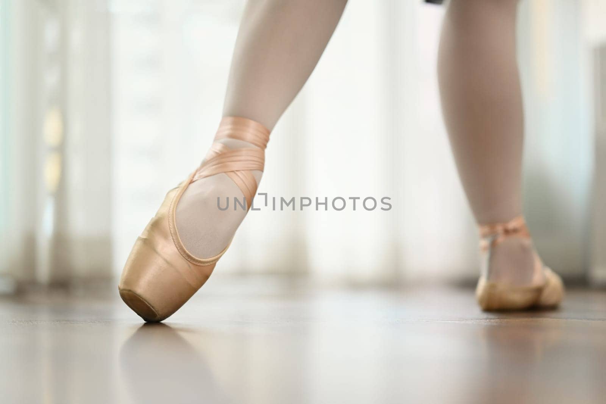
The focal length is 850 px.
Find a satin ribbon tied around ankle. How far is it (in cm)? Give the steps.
Position in the image: (502, 232)
Opposite edges: (480, 241), (525, 225)
Span in the image = √((525 - 480)² + (241 - 225)²) = 48 px
True span ≈ 6.6 cm
Depth = focal length × true span / span in the image = 850 × 6.6 / 48 = 116.9 cm
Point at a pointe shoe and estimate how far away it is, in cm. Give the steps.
Position in the image: (162, 242)
Opposite edges: (136, 313), (254, 122)
Span in the image = √((254 - 136)² + (313 - 122)²) = 225 px
True span ≈ 25.3 cm
Depth = focal length × true span / span in the image = 850 × 25.3 / 225 = 95.6 cm
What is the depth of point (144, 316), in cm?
96.8
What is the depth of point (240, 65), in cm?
103.2
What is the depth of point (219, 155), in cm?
99.8
